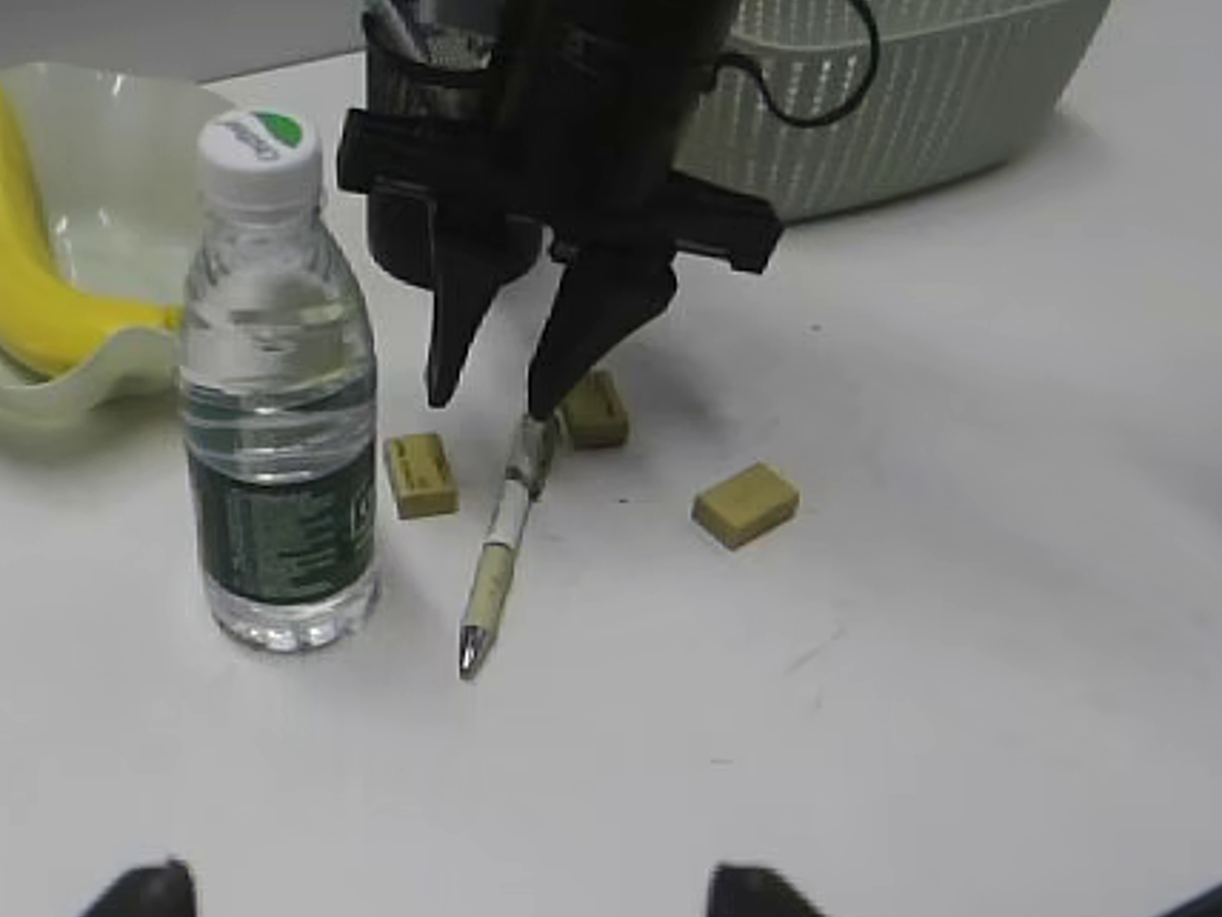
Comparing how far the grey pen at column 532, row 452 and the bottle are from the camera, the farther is the grey pen.
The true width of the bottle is 5.4 cm.
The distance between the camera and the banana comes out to 52.2 cm.
